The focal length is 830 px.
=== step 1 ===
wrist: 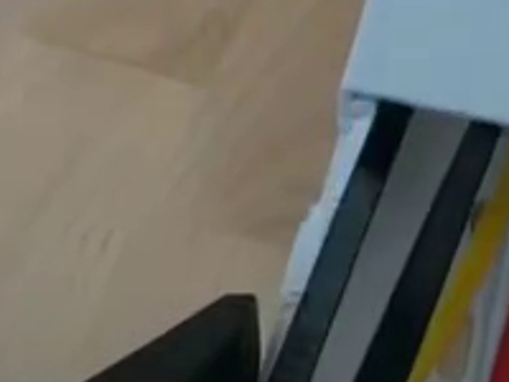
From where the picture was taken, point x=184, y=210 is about 16.5 cm away.
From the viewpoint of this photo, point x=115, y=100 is 17.7 cm away.
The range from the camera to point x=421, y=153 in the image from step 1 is 11.3 cm.
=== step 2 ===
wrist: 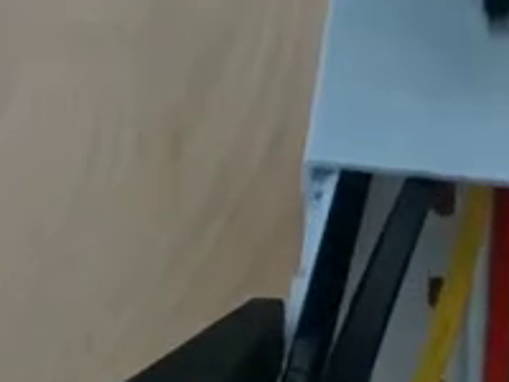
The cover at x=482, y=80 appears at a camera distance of 11.7 cm.
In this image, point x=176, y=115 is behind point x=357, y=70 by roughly 7.7 cm.
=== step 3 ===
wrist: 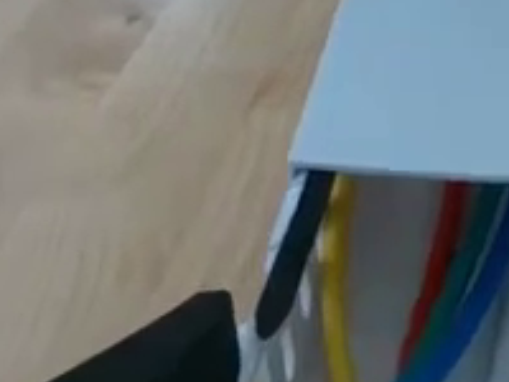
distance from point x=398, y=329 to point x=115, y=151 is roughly 9.8 cm
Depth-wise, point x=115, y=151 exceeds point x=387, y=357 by 6.7 cm.
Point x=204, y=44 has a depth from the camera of 25.9 cm.
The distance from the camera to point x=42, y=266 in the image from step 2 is 17.4 cm.
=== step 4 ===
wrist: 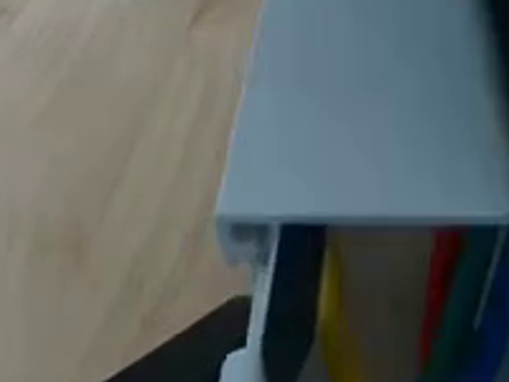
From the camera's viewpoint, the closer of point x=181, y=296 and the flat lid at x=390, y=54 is the flat lid at x=390, y=54.
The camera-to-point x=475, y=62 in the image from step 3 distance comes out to 14.0 cm.
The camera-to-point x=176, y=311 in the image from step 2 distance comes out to 16.6 cm.
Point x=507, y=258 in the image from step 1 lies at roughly 12.1 cm from the camera.
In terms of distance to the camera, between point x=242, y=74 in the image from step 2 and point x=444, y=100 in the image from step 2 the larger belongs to point x=242, y=74 in the image from step 2.
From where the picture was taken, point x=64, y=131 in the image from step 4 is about 17.4 cm away.
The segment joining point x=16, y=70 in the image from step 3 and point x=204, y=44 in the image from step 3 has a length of 5.6 cm.
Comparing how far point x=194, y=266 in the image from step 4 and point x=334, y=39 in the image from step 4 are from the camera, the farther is point x=194, y=266 in the image from step 4.
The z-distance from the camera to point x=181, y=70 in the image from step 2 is 20.3 cm.
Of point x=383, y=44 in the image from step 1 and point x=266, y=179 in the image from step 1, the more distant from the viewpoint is point x=266, y=179 in the image from step 1.
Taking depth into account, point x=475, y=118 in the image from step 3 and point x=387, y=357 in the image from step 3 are 5.5 cm apart.
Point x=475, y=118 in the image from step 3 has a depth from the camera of 12.9 cm.
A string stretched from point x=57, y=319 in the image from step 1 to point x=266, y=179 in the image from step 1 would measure 4.6 cm.
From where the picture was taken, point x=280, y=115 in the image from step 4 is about 9.5 cm away.
